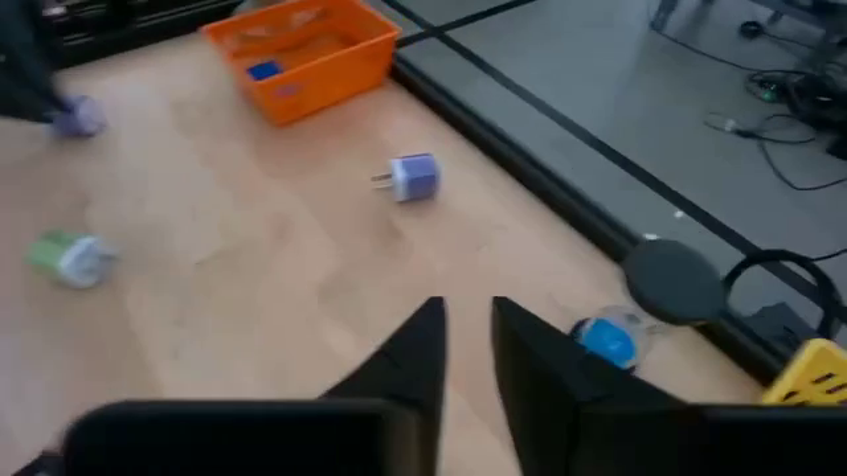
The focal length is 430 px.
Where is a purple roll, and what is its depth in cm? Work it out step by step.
Position in the image: (412, 177)
Endpoints: (372, 177), (438, 177)
Size in the image = 438 − 372 = 66 px
Actual size ≈ 5.5 cm
Depth = focal length × actual size / size in the image = 430 × 5.5 / 66 = 35.8 cm
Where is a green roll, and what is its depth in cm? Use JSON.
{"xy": [69, 257], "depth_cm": 26.9}
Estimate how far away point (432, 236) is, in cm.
33.1
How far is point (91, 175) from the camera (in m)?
0.347
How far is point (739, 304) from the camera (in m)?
1.237
